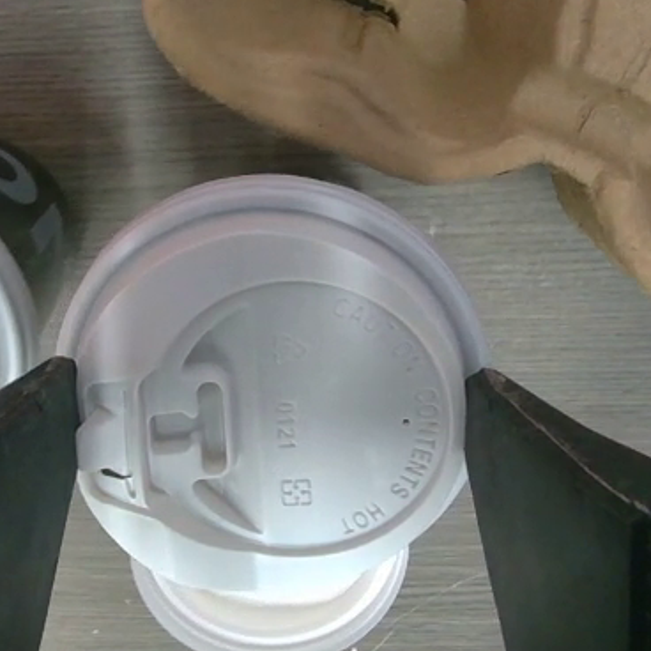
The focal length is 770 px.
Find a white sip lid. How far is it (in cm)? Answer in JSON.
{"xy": [273, 340], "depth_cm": 13.9}
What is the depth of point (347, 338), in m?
0.139
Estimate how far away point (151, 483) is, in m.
0.145
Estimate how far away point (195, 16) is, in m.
0.160
